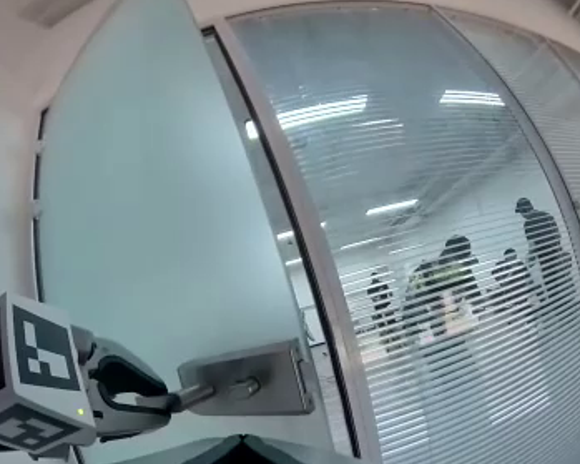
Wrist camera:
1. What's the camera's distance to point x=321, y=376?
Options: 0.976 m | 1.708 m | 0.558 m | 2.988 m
0.558 m
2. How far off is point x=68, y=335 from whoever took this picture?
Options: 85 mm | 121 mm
121 mm
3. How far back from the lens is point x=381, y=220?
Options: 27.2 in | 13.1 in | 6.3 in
27.2 in
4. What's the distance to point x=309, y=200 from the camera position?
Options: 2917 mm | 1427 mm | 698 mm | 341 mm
698 mm
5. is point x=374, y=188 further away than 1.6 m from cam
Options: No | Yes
No
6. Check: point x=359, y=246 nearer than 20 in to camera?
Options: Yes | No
No
